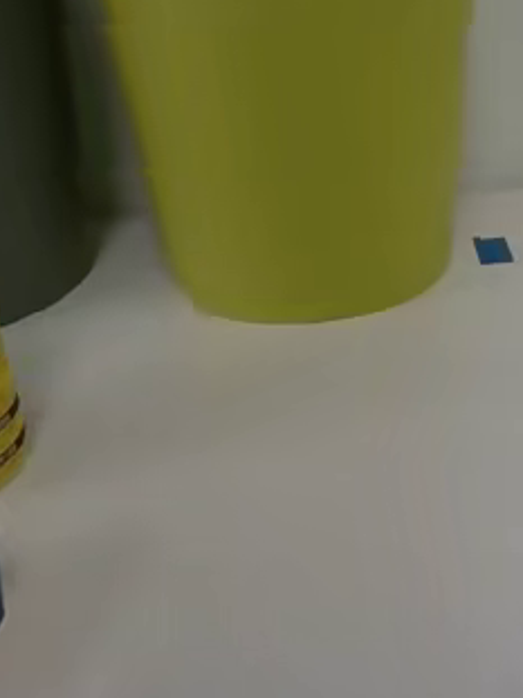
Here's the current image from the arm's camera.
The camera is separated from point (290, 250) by 41.7cm.
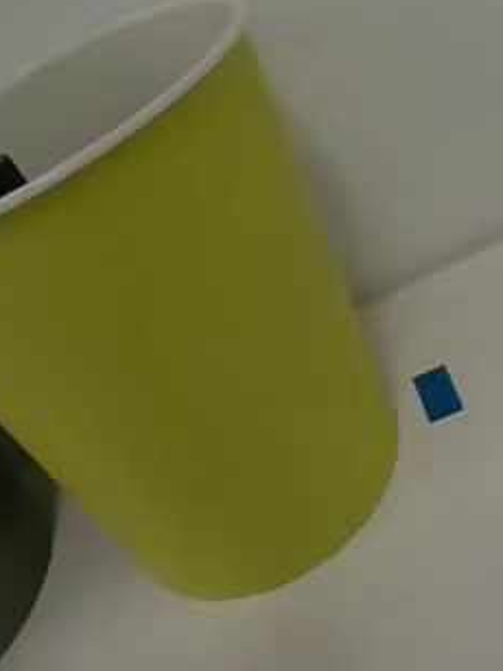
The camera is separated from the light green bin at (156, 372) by 33.4cm.
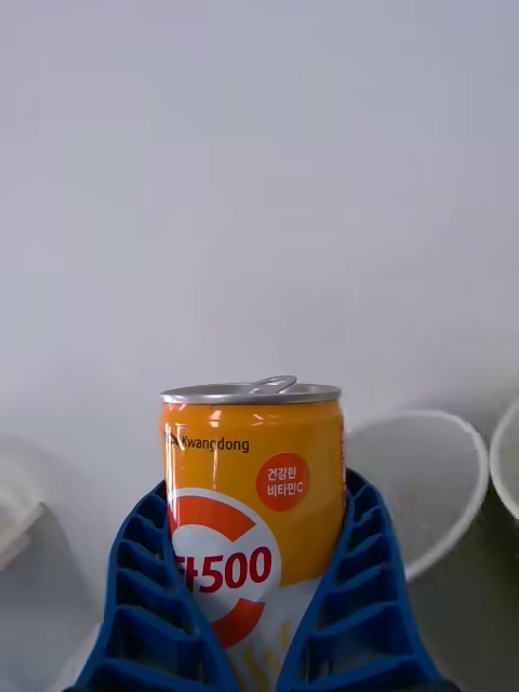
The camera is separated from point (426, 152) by 33.0cm.
